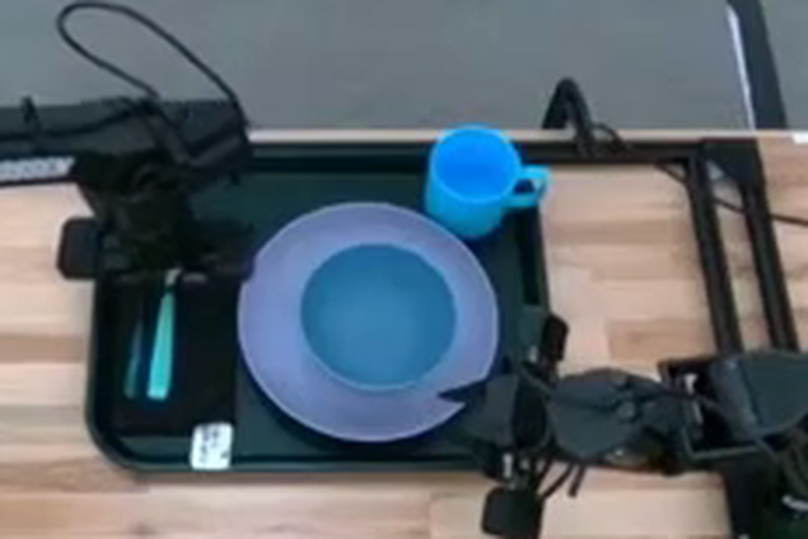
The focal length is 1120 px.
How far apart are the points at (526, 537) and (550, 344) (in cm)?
15.2
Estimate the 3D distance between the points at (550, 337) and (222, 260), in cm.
31.0
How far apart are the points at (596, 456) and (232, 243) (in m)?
0.383
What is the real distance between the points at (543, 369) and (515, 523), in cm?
12.7
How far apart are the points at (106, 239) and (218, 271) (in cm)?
11.4
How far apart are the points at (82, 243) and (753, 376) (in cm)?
59.2
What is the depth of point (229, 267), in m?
1.024
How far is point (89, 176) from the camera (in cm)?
86.4
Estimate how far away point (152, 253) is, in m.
1.011
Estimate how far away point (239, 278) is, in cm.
102.9
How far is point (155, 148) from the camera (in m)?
0.874
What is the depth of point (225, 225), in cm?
104.2
